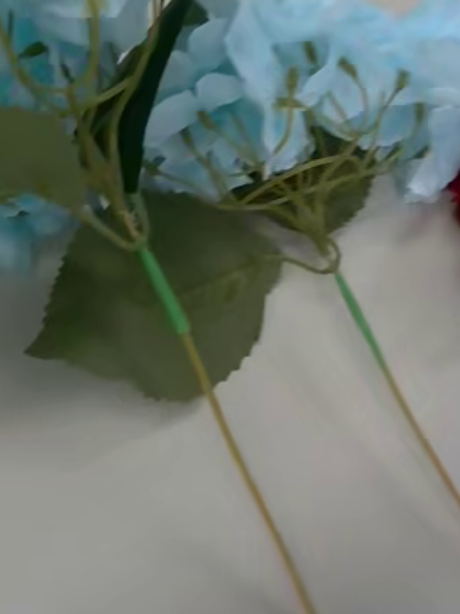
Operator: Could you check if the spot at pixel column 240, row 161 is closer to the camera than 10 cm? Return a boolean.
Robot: false
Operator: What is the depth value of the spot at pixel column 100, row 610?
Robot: roughly 22.3 cm
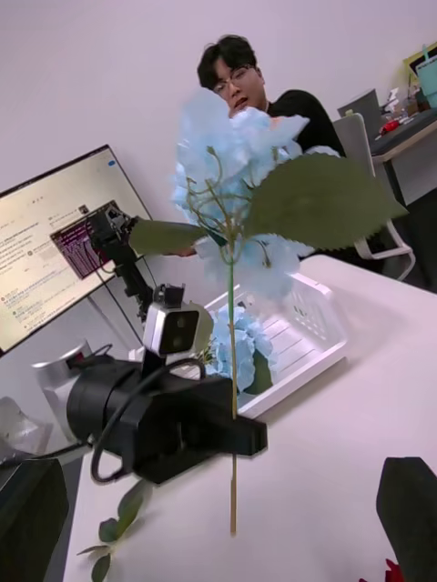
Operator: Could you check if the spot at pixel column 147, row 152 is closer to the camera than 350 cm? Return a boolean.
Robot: true
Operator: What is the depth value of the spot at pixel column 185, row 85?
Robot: roughly 209.7 cm
